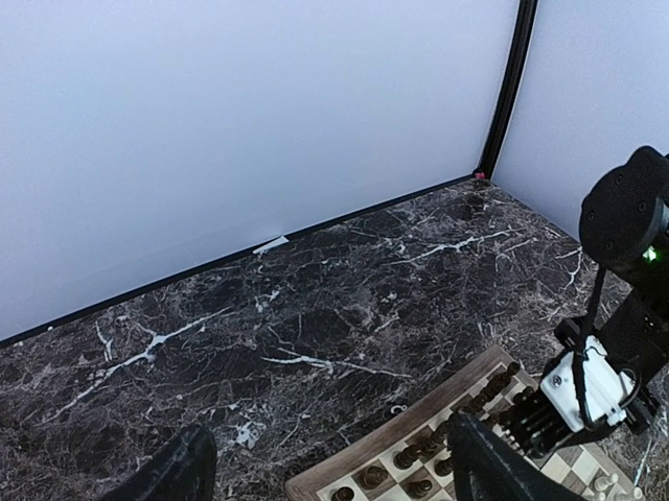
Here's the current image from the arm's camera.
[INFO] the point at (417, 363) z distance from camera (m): 0.399
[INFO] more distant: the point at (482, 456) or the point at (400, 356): point at (400, 356)
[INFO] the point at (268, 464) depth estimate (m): 0.298
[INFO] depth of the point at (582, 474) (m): 0.256
